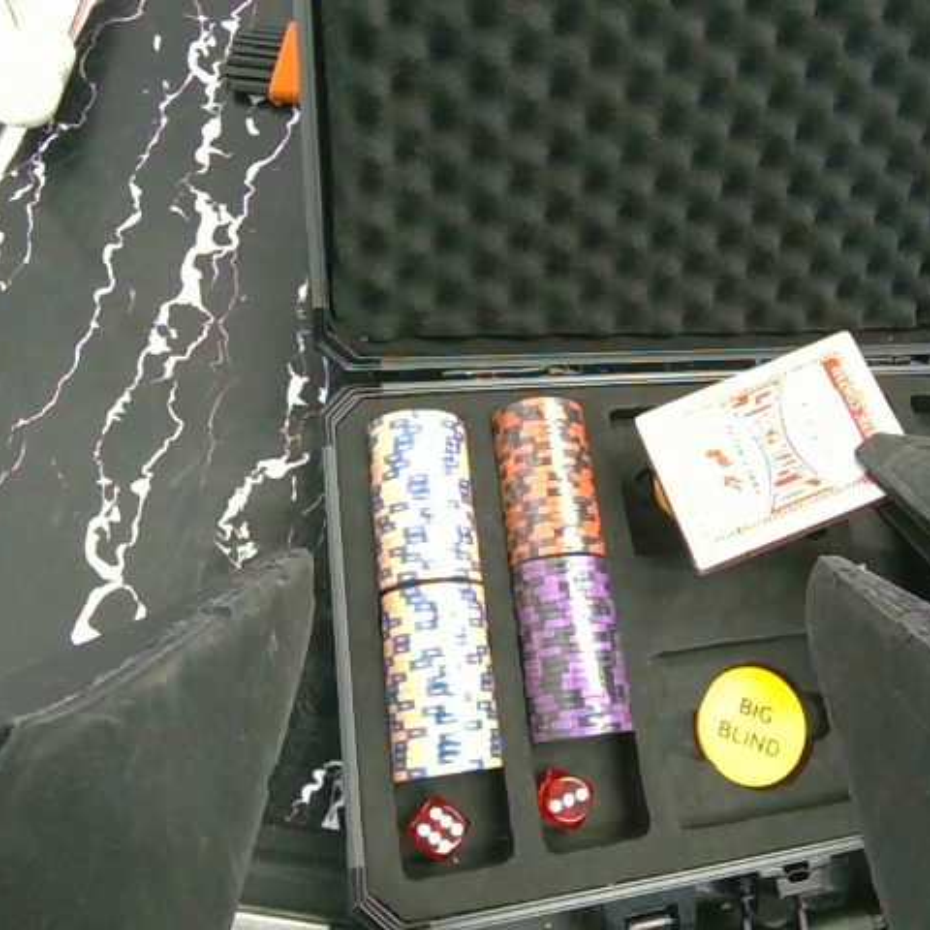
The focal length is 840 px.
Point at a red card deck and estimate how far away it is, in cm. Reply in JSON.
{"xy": [760, 450], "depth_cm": 32.2}
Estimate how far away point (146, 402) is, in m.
0.373
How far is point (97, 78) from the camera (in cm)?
42.1
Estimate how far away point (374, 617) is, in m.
0.309
